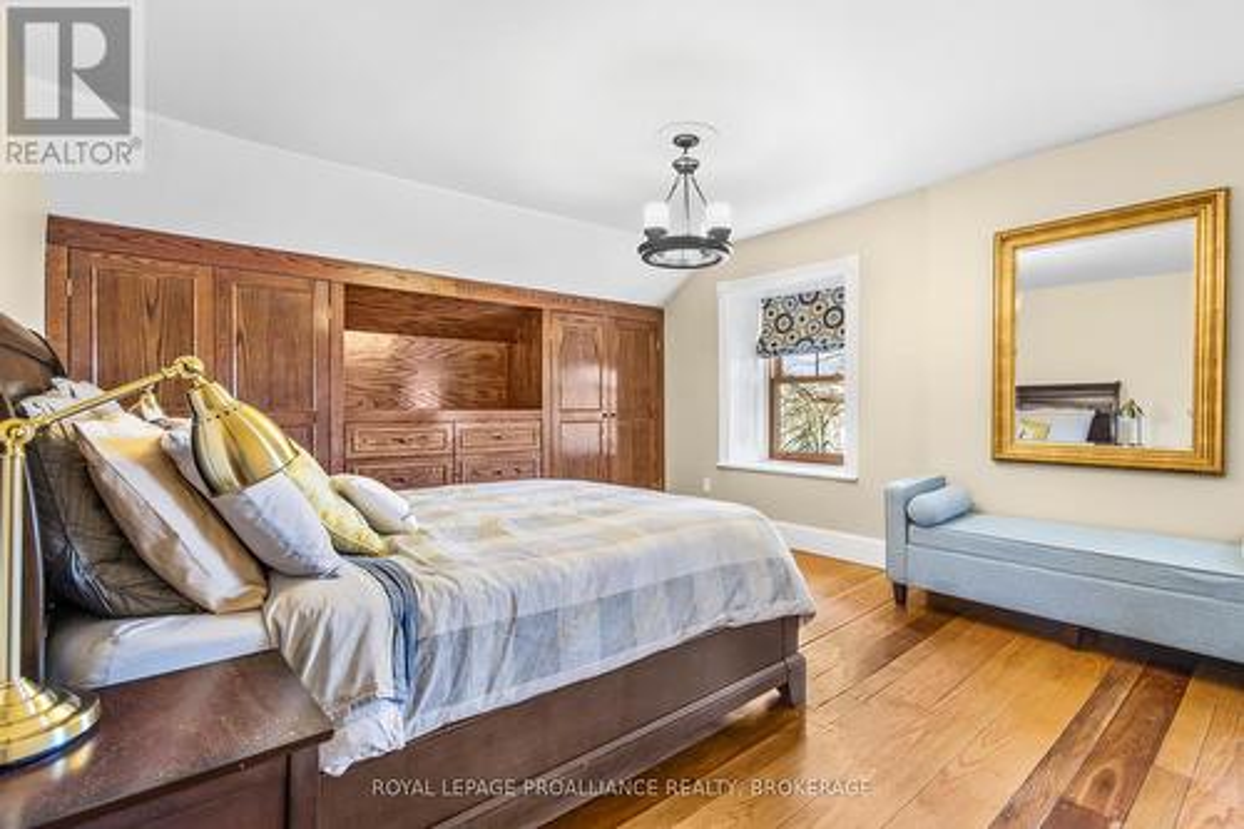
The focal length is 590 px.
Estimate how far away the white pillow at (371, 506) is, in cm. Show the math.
Endpoints: (348, 473), (408, 533)
Actual size ≈ 26.1 cm
Apparent size = √((408 - 348)² + (533 - 473)²) = 85 px
Depth = focal length · actual size / apparent size = 590 · 26.1 / 85 = 181.2 cm
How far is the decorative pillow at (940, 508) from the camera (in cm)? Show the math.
Endpoints: (907, 517), (971, 495)
Actual size ≈ 36.2 cm
Apparent size = √((971 - 907)² + (517 - 495)²) = 68 px
Depth = focal length · actual size / apparent size = 590 · 36.2 / 68 = 314.1 cm
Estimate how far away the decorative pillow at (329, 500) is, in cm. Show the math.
Endpoints: (288, 441), (385, 554)
Actual size ≈ 38.5 cm
Apparent size = √((385 - 288)² + (554 - 441)²) = 149 px
Depth = focal length · actual size / apparent size = 590 · 38.5 / 149 = 152.4 cm
